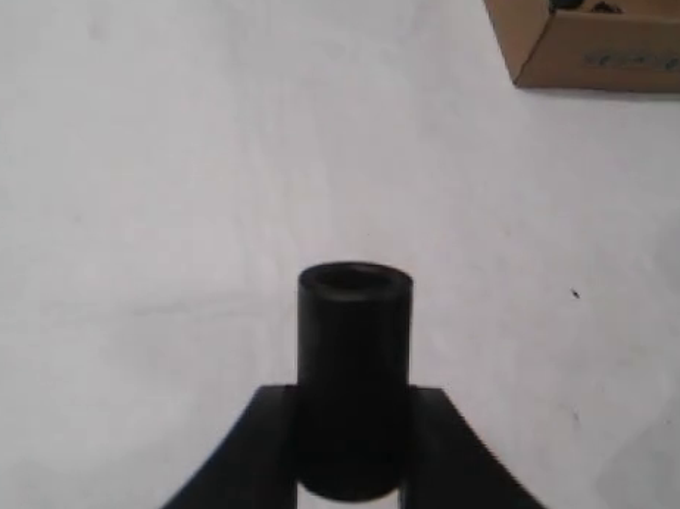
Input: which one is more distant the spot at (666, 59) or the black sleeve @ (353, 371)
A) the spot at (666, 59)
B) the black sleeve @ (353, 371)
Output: A
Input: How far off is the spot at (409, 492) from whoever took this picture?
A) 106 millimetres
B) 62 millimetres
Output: A
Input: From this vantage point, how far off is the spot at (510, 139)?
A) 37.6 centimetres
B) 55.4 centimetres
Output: A
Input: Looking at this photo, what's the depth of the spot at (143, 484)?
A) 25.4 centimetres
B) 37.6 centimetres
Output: A
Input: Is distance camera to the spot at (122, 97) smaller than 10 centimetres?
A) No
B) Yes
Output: A
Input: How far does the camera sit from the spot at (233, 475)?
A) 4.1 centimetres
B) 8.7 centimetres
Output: B
